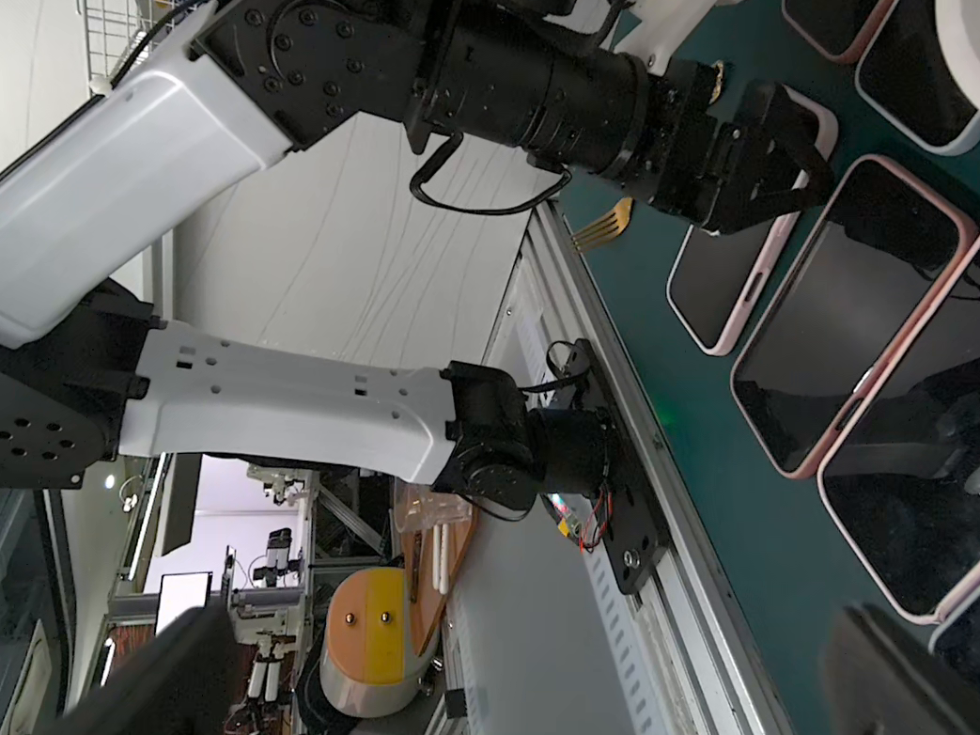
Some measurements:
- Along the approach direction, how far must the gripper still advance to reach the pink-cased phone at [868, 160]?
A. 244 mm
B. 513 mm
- A
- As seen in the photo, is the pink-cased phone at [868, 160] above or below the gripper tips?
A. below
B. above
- B
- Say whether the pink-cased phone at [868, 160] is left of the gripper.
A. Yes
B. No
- B
